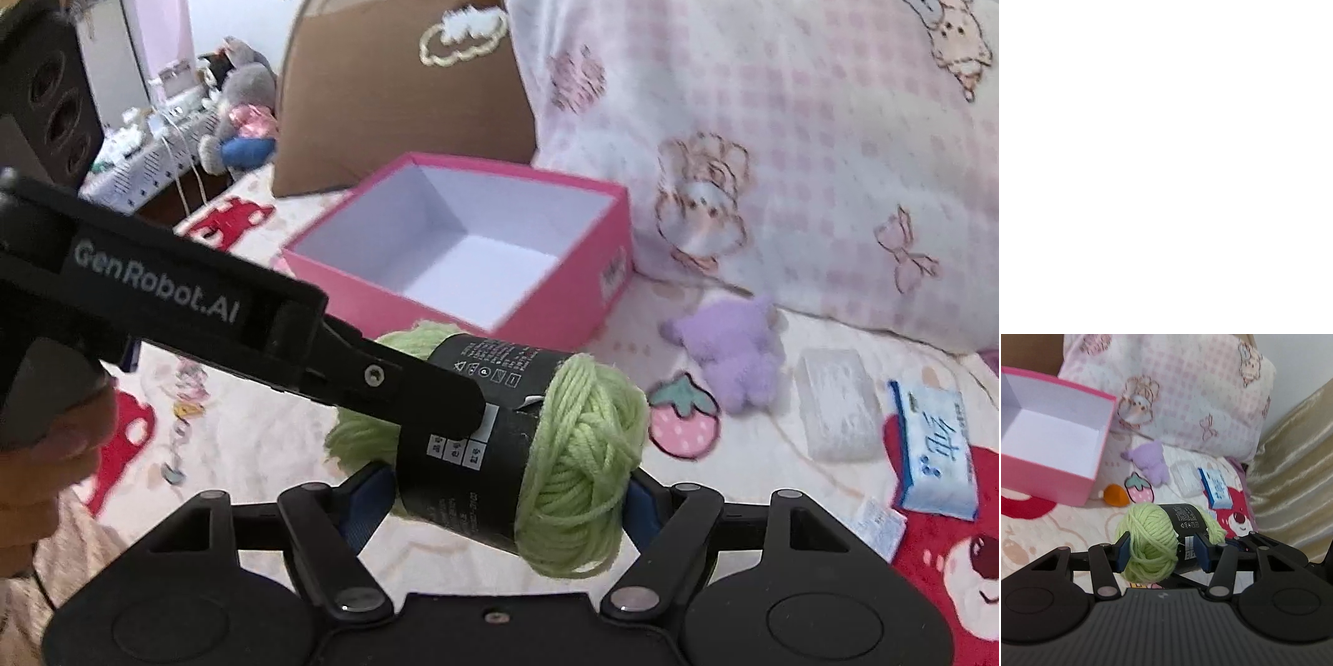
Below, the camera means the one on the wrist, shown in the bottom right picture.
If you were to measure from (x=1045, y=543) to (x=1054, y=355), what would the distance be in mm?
430

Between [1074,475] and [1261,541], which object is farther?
[1074,475]

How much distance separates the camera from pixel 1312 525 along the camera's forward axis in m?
0.600

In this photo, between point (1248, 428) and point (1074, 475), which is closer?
point (1074, 475)

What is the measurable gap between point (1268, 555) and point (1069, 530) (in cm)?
29.6

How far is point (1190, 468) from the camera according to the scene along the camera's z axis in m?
0.475

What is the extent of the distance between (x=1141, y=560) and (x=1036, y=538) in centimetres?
22.5

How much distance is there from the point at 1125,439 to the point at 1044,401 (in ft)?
0.715

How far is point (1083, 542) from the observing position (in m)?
0.291

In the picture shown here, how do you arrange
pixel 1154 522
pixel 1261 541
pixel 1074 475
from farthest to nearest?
pixel 1074 475 → pixel 1261 541 → pixel 1154 522

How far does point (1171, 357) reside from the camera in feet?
1.175

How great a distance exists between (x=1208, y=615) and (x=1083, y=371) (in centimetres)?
45.3

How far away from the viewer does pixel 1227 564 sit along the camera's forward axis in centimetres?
8.0

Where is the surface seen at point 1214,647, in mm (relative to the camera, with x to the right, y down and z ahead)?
(13, 40, 39)

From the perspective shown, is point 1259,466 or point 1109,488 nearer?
point 1109,488

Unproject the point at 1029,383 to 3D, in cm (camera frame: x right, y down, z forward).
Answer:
(-28.2, -23.5, 25.7)

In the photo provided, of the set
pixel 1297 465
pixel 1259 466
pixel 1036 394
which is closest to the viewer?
pixel 1036 394

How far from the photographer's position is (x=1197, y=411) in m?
0.457

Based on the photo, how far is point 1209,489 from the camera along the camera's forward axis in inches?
19.68

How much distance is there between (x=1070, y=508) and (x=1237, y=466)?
520 mm

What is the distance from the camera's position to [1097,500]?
34.1 centimetres

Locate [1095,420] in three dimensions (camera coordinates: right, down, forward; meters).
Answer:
(-0.157, -0.174, 0.372)

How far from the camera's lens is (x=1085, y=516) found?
0.314m
